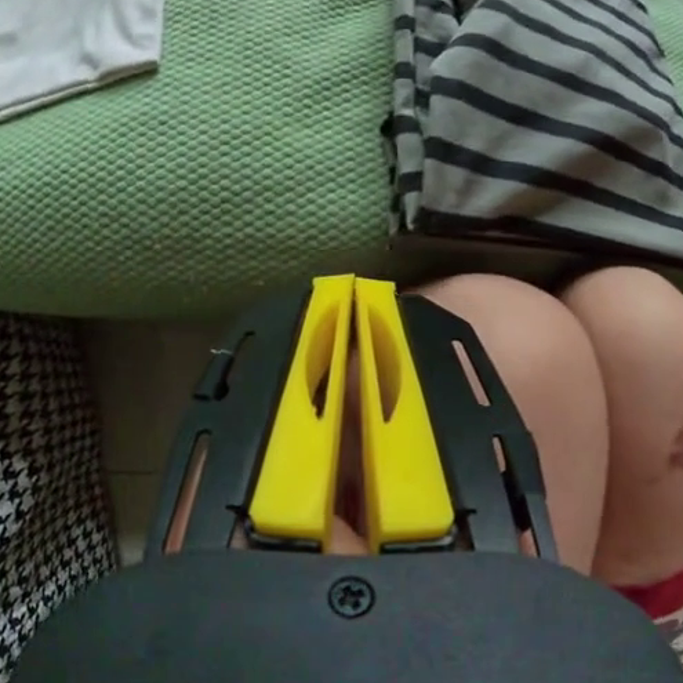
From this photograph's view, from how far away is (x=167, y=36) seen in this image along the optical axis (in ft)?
0.711

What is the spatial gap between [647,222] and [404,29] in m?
0.241

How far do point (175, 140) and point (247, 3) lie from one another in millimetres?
128

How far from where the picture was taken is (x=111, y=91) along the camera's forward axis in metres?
0.216

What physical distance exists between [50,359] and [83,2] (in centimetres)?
49.6

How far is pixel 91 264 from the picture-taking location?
0.793 feet

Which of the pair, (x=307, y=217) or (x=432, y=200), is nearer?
(x=432, y=200)

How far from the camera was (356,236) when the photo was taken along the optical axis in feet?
0.836

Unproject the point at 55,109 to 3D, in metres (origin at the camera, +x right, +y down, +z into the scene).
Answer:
(-0.220, -0.167, 0.211)

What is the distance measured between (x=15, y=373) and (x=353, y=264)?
0.493 meters

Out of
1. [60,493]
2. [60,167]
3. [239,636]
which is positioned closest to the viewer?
[239,636]

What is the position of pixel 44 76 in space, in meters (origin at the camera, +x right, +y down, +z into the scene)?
(-0.238, -0.198, 0.203)

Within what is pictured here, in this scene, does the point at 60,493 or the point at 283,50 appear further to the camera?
the point at 60,493

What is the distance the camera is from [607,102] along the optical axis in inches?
8.27

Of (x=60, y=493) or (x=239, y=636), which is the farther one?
(x=60, y=493)

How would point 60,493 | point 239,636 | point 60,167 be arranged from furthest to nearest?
point 60,493
point 60,167
point 239,636

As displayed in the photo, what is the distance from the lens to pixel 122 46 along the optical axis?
0.682 ft

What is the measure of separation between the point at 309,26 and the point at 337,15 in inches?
1.13

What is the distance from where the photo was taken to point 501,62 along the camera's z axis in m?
0.196

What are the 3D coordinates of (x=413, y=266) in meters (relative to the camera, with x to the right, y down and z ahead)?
(0.051, -0.053, 0.269)

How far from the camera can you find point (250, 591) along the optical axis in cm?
5.2

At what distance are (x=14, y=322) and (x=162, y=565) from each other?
0.555 m

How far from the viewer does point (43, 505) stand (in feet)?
1.540
